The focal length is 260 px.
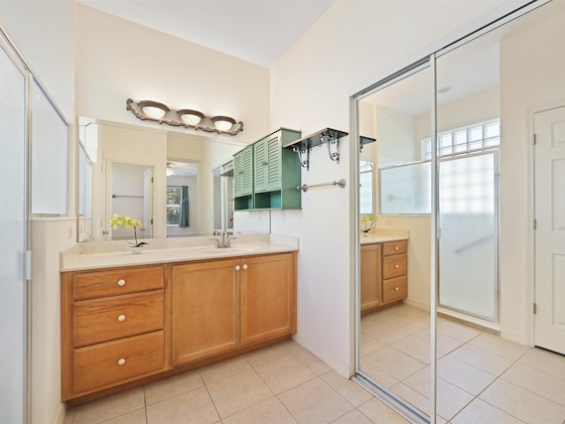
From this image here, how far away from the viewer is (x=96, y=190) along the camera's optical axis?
84.4 inches

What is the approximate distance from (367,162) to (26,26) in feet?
6.96

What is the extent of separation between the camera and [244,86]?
2836mm

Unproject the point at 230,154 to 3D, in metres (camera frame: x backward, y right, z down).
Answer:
(-2.81, -0.55, -0.63)

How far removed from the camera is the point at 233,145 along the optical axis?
281 cm

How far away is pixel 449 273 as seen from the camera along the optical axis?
1420mm

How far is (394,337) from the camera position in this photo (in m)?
1.76

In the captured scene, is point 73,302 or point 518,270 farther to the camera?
point 73,302

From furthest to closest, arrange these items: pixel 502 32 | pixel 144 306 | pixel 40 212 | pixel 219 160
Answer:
pixel 219 160, pixel 144 306, pixel 40 212, pixel 502 32

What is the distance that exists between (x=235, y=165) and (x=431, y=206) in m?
2.02

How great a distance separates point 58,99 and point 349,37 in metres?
2.12

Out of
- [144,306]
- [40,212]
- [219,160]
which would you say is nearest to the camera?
[40,212]

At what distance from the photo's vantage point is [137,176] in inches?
90.5

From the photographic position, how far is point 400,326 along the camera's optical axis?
5.62 feet

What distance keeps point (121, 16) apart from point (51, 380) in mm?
2665

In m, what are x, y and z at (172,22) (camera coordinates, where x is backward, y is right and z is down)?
(-2.26, -0.95, -1.65)

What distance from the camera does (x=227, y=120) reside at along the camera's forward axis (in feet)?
8.75

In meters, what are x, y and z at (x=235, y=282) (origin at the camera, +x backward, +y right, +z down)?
(-2.11, -0.38, 0.58)

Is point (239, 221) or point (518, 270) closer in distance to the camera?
point (518, 270)

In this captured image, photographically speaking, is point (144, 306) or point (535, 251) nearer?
point (535, 251)

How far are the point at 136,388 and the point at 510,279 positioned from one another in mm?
2395

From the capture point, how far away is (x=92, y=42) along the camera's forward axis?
215 centimetres

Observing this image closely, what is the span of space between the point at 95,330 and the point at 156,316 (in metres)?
0.33
